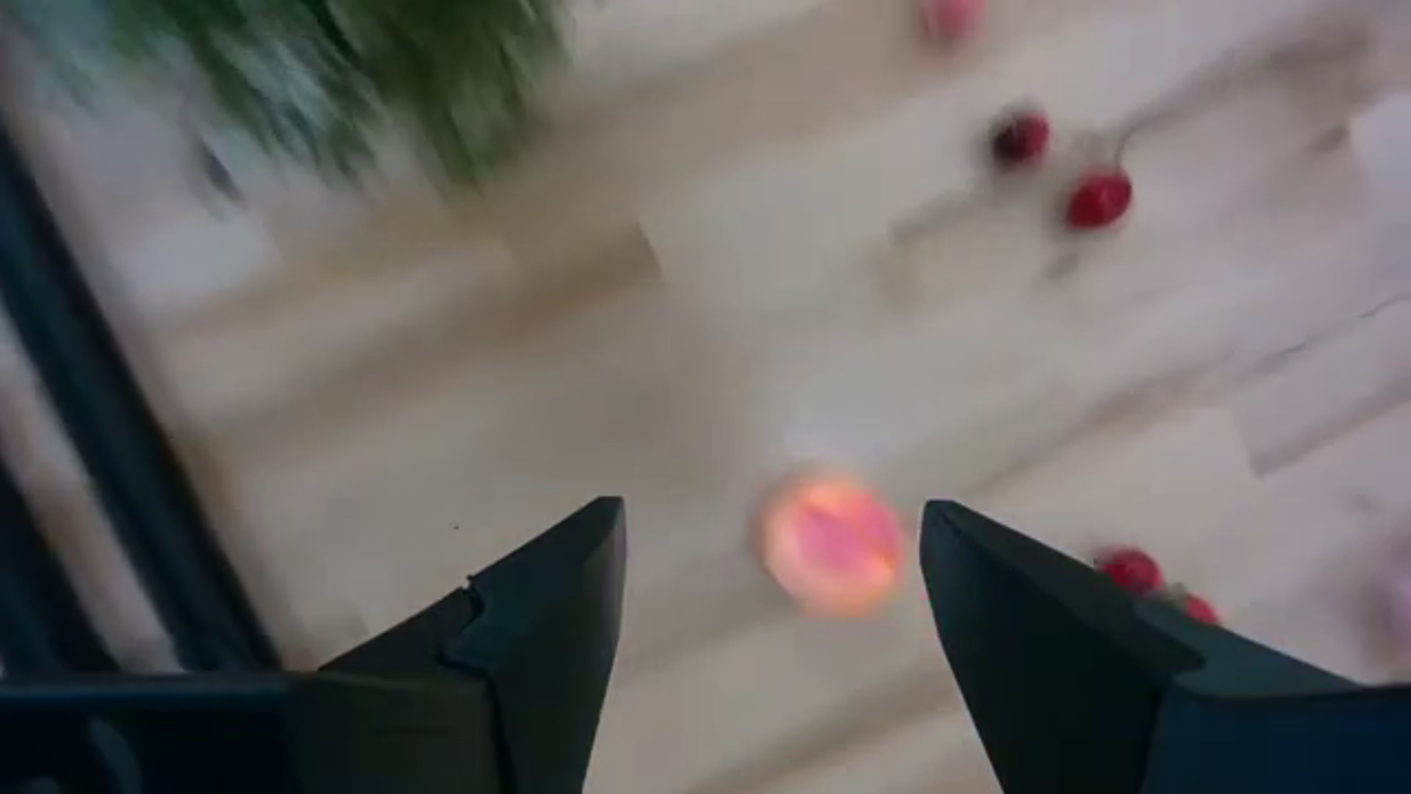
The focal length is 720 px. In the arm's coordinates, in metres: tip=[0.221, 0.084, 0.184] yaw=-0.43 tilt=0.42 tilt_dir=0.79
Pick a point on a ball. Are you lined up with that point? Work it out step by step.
Ball: pixel (832, 543)
Spot straight below the gripper: (667, 469)
Offset right in the image ≈ 0.069 m
Offset up in the image ≈ -0.031 m
Image right, in the arm's axes = (cos(yaw), sin(yaw)) = (cos(-0.43), sin(-0.43)) = (0.909, -0.417)
Image up, in the arm's axes = (-sin(yaw), cos(yaw)) = (0.417, 0.909)
Move = offset right * image right + offset up * image up = 0.069 * (0.909, -0.417) + (-0.031) * (0.417, 0.909) = (0.050, -0.057) m
Target = tip + move = (0.221, 0.084) + (0.050, -0.057) = (0.271, 0.027) m
Length of the move = sqrt(0.050^2 + (-0.057)^2) = 0.076 m
Lined up (within 0.02 m)? 0.076 >= 0.02, so no
